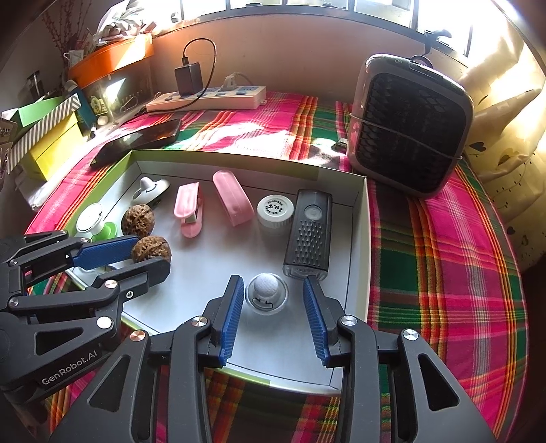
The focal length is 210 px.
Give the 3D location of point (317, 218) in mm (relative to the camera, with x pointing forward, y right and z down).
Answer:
(140, 31, -7)

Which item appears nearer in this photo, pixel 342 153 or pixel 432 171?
pixel 432 171

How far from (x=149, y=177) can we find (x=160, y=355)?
208 mm

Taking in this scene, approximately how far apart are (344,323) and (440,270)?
0.13 metres

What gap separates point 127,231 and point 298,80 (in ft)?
1.48

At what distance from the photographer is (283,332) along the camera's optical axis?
117 millimetres

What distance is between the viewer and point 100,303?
0.07 meters

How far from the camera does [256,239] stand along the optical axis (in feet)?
0.52

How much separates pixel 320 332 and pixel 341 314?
16mm

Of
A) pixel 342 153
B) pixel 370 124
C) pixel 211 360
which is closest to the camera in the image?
pixel 211 360

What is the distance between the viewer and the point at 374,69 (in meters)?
0.12

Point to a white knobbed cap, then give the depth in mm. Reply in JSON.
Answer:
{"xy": [267, 295], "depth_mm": 107}

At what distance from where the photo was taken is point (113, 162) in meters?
0.24

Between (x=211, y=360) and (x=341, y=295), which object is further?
(x=341, y=295)

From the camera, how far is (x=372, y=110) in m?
0.15

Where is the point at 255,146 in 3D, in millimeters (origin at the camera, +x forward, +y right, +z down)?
(238, -20, -98)

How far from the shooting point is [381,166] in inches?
6.99

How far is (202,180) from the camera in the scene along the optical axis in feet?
0.65
